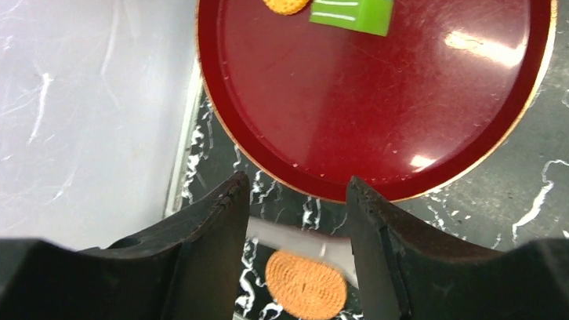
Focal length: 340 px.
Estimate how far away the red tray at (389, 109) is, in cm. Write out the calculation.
Physical size ≈ 29.5 cm
Edge pixels: (203, 74), (542, 74)
Size in the image = 542 - 203 = 339 px
Distance = focal length × physical size / size in the image = 340 × 29.5 / 339 = 29.6 cm
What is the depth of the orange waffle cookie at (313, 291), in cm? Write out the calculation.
Physical size ≈ 9.8 cm
Edge pixels: (266, 276), (345, 301)
Size in the image = √((345 - 266)² + (301 - 276)²) = 83 px
Distance = focal length × physical size / size in the image = 340 × 9.8 / 83 = 40.1 cm
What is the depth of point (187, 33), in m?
0.384
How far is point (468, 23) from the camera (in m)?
0.272
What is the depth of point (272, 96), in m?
0.350
